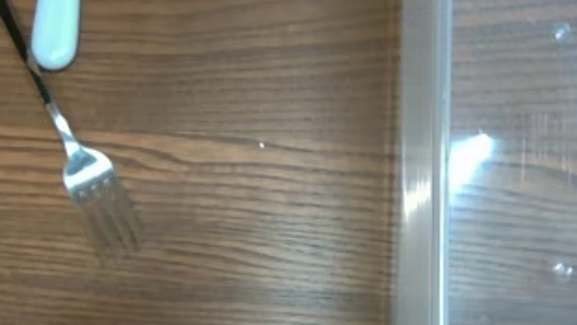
nearer the camera? pixel <438, 65> or pixel <184, 234>

pixel <438, 65>

Looking at this photo, what's the depth of pixel <13, 47>? A rough figure will do.

approx. 30 centimeters

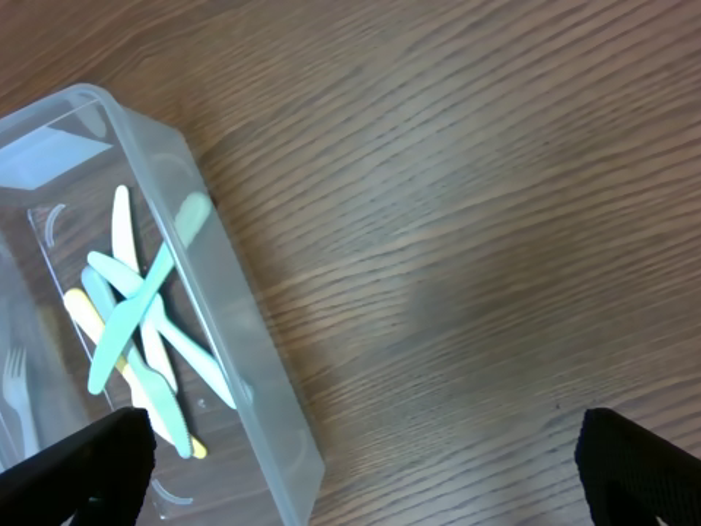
nearer the camera? pixel <673, 440> or pixel <102, 450>

pixel <102, 450>

Looking at this photo, what's the depth of pixel <221, 403>? A rough figure will do.

approx. 38 centimeters

